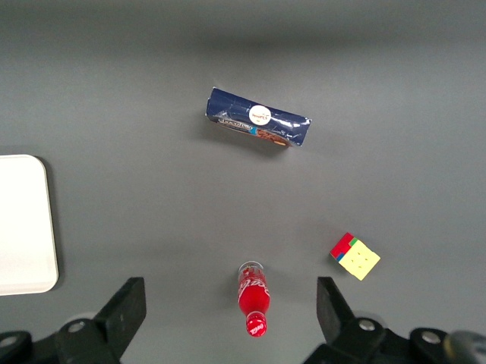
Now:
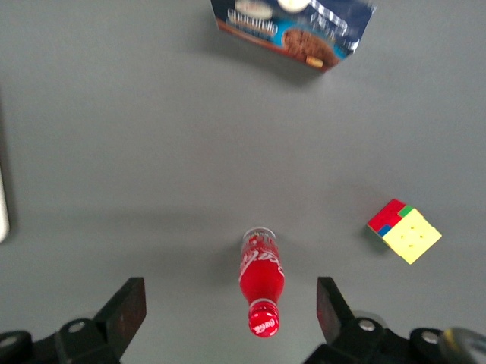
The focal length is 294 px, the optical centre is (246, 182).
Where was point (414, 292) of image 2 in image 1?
[370, 302]
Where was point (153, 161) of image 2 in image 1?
[169, 218]
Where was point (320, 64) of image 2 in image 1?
[283, 144]
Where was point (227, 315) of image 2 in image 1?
[230, 331]
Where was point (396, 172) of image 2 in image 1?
[346, 213]
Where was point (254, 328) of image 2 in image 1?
[250, 331]
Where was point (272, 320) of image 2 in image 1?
[261, 324]
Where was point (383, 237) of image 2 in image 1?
[339, 262]
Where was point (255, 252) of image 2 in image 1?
[248, 280]
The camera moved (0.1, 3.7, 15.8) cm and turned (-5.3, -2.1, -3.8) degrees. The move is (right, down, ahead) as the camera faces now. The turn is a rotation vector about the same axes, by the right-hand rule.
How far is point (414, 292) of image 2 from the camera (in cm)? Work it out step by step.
In image 1: (370, 302)
Lens distortion: small
With the camera's turn undone = (370, 302) rotated by (5.3, 2.1, 3.8) degrees = (371, 281)
Parallax in x = 371 - 414 = -43 px
Pixels from centre = 371 - 246 = 125 px
Depth = (focal length * move right - pixels from centre * move ahead) / parallax = (294 * 0.1 - 125 * 15.8) / (-43) = (29.4 - 1975) / (-43) = -1945.6 / (-43) = 45.2 cm
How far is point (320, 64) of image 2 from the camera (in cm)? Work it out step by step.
In image 1: (283, 144)
Lens distortion: small
With the camera's turn undone = (283, 144) rotated by (5.3, 2.1, 3.8) degrees = (298, 119)
Parallax in y = 119 - 64 = 55 px
Pixels from centre = 119 - 182 = -63 px
Depth = (focal length * move down - pixels from centre * move ahead) / parallax = (294 * 3.7 - (-63) * 15.8) / 55 = (1087.8 - (-995.4)) / 55 = 2083.2 / 55 = 37.9 cm
